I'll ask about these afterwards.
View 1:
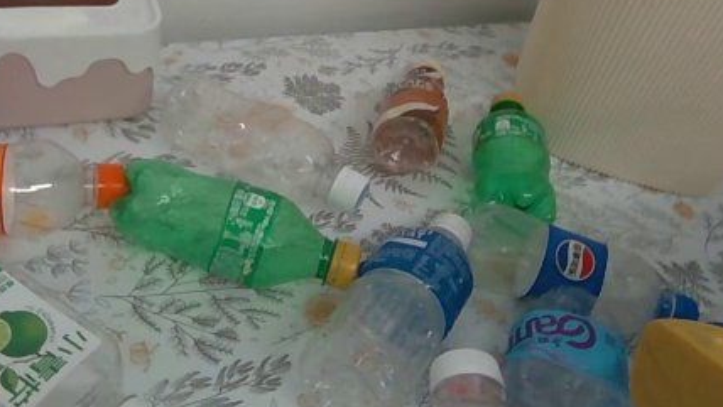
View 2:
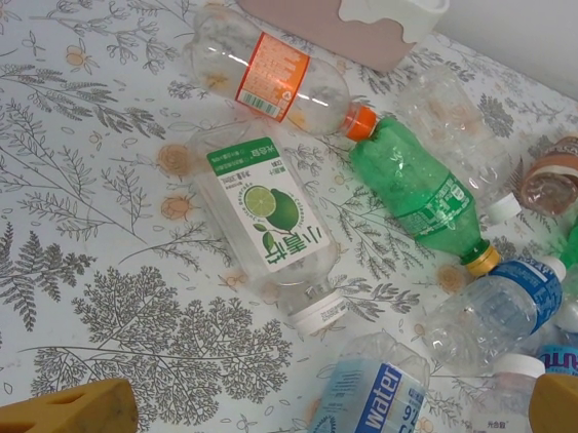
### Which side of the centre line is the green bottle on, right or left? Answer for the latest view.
right

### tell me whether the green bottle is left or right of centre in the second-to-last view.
left

